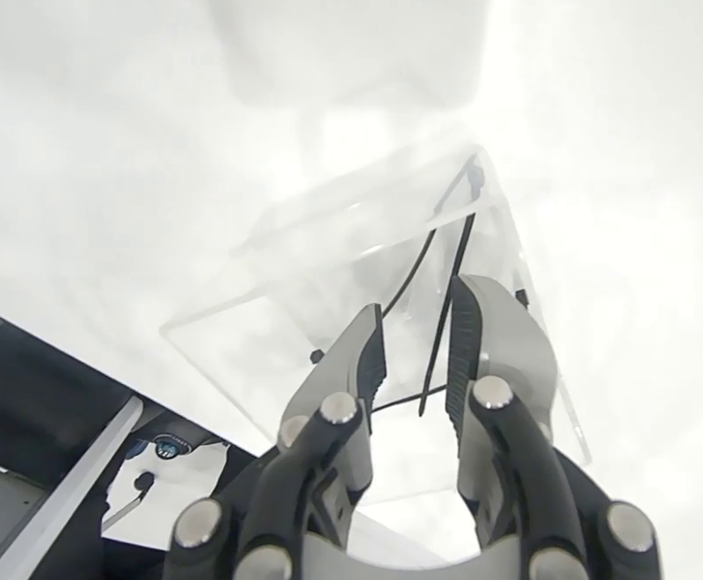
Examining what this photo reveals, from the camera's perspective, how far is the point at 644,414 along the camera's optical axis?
149mm

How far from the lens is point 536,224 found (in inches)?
4.62

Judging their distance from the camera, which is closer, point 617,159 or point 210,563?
point 210,563

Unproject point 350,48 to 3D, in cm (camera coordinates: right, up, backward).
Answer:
(0.1, 6.3, -10.5)

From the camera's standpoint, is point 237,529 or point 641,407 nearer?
point 237,529

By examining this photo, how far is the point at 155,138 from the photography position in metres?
0.13

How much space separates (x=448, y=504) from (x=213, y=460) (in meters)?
1.31

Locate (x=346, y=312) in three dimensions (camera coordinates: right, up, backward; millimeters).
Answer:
(0, -9, -155)

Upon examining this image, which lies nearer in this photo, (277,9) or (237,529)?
(237,529)

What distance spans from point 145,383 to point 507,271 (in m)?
0.18

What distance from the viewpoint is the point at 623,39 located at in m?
0.09

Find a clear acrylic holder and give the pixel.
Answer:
(244,318)

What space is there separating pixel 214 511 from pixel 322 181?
0.303ft

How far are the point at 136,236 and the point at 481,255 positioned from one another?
0.12 metres

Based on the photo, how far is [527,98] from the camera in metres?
0.10

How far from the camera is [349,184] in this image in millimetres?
126

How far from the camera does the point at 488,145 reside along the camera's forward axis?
109 mm

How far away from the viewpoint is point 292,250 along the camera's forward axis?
0.14m

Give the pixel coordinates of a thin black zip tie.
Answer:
(436, 347)
